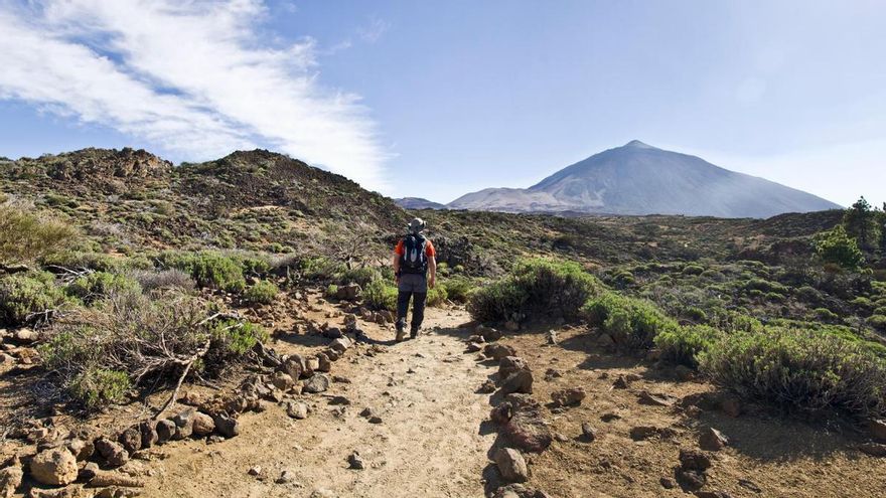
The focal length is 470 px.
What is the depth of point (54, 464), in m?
2.248
